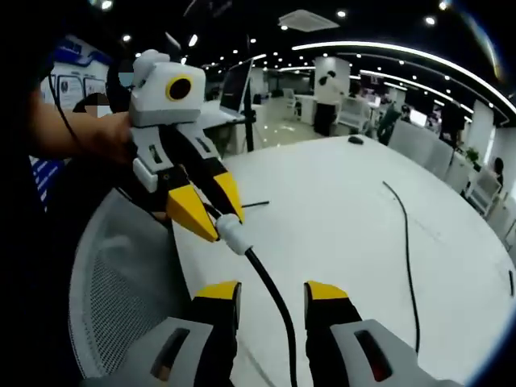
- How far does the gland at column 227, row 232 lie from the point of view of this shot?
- About 4.4 inches
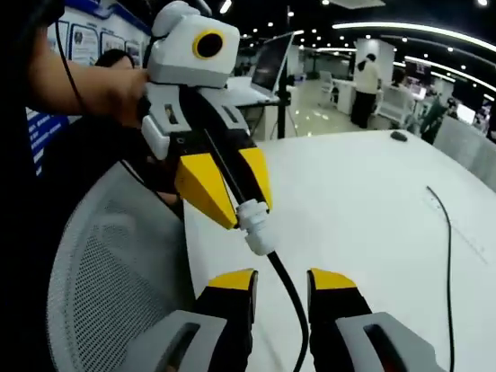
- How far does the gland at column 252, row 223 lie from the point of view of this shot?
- About 4.1 inches
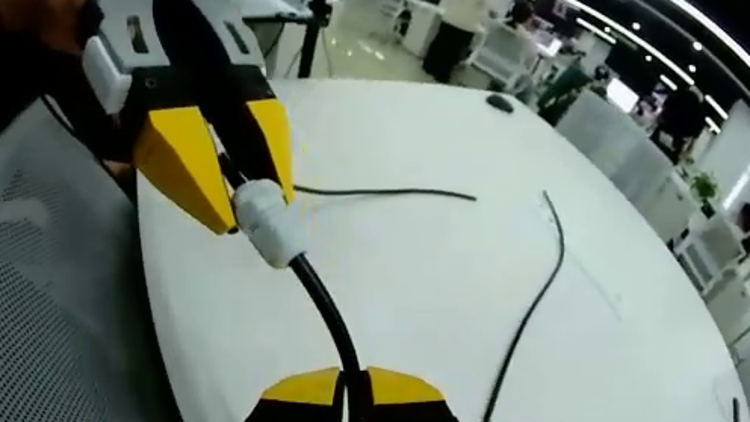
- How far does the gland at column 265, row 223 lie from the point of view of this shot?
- About 4.2 inches
